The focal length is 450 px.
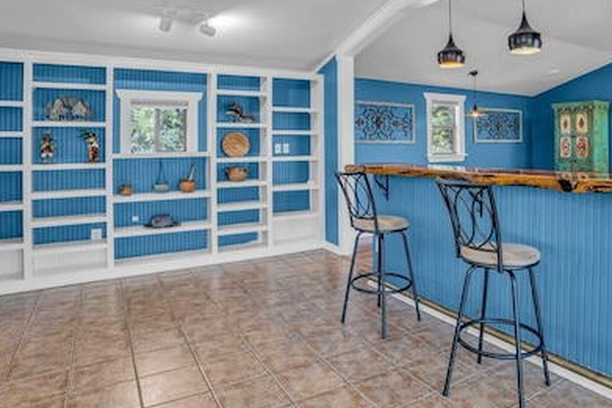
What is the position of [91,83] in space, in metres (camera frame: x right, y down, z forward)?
(-2.31, -1.35, 5.30)

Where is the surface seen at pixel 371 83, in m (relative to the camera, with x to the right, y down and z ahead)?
(1.05, -1.90, 6.88)

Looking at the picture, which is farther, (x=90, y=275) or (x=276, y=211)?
(x=276, y=211)

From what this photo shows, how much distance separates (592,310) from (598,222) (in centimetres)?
49

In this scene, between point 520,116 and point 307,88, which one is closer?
point 307,88

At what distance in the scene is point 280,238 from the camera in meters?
6.17

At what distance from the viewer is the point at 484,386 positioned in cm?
248

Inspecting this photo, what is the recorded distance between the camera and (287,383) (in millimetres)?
2724

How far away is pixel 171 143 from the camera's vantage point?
5.75 metres

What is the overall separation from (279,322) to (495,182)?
1.98 m

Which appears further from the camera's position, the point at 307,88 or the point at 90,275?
the point at 307,88

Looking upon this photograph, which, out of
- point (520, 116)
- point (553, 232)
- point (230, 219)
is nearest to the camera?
point (553, 232)

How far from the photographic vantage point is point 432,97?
24.3ft

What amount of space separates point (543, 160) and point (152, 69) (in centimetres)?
729

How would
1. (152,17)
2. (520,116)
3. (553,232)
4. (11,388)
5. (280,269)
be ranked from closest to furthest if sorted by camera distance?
(553,232)
(11,388)
(152,17)
(280,269)
(520,116)

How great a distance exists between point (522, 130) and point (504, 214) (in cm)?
656

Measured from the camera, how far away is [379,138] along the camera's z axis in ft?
23.0

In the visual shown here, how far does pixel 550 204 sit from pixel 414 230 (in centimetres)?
138

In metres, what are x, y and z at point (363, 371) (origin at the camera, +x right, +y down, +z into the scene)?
(0.36, 0.99, 2.78)

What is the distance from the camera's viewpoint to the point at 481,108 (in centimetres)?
791

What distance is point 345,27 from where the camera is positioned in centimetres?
468

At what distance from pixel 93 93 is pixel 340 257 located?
337 cm

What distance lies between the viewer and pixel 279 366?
293cm
